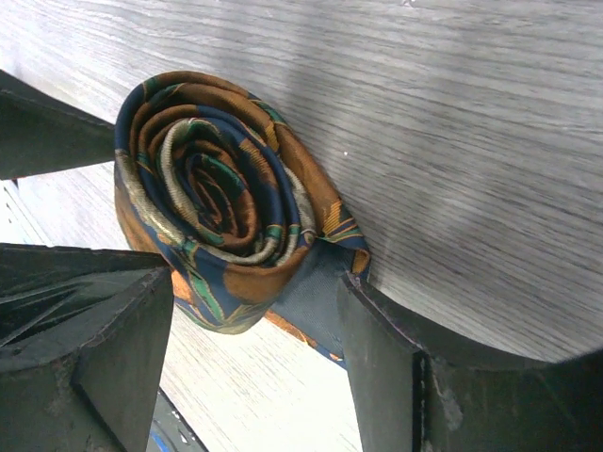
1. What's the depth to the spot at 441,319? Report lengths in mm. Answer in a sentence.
The z-distance from the camera to the spot at 441,319 is 143 millimeters.
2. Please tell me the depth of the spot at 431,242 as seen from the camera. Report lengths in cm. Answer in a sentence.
Measured from the camera, the spot at 431,242 is 13.8 centimeters away.
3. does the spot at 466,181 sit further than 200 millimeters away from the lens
No
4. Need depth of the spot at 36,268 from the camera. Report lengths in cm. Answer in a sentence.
The depth of the spot at 36,268 is 10.9 centimeters.
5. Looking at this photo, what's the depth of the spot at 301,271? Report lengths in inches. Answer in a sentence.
From the lens, the spot at 301,271 is about 6.5 inches away.
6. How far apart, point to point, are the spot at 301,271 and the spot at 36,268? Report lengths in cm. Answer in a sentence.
The segment joining the spot at 301,271 and the spot at 36,268 has a length of 9.4 centimeters.
